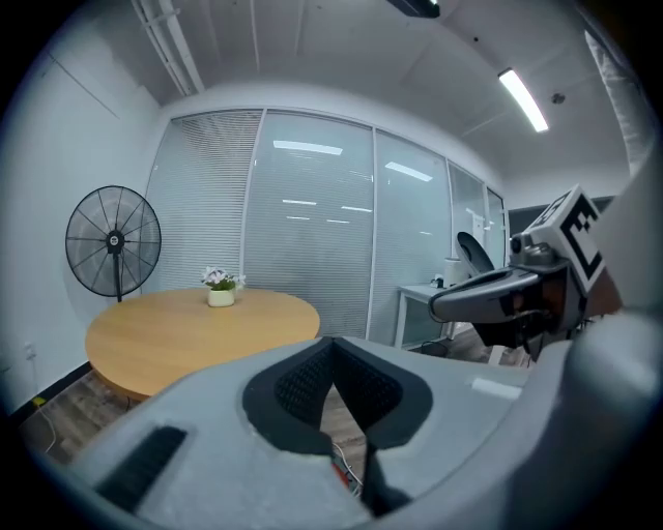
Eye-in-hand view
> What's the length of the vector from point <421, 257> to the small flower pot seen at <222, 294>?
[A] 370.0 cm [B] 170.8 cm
B
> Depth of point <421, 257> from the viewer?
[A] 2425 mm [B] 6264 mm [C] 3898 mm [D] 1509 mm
D
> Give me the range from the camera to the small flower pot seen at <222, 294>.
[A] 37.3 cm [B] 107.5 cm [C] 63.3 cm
C
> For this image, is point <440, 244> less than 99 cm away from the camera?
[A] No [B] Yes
A
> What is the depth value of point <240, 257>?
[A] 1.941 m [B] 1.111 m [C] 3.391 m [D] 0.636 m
B
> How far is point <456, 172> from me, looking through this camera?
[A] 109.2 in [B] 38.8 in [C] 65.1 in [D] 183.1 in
C
